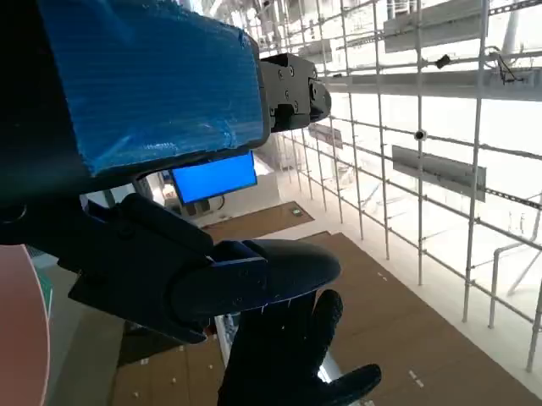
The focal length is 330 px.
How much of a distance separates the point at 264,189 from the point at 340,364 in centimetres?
294.3

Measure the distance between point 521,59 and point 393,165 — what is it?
153.9cm

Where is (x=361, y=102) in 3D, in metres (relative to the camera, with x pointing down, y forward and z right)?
(-1.102, 3.560, 0.980)

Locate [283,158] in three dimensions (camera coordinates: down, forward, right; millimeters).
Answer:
(-729, 5211, 208)

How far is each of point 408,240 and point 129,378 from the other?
266.9 centimetres

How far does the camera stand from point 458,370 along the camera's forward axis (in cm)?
204.5

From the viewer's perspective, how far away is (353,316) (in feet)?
8.365

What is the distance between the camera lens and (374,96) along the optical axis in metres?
3.318

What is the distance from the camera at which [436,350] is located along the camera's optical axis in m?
2.196

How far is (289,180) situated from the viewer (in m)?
5.229

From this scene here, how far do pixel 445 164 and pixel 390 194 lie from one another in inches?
33.79

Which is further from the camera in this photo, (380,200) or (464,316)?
(380,200)

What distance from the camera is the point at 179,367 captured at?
7.318 feet

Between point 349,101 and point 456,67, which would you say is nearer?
point 456,67

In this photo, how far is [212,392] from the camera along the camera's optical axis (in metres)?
2.042

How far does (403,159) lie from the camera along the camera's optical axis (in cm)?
315.4

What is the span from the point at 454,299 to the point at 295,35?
139.62 inches

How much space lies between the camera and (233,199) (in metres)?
4.676

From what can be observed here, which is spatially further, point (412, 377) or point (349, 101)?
point (349, 101)

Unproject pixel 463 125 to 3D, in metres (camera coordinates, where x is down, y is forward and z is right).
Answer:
(-0.586, 2.424, 1.426)

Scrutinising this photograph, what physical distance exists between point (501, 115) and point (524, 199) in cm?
57.0
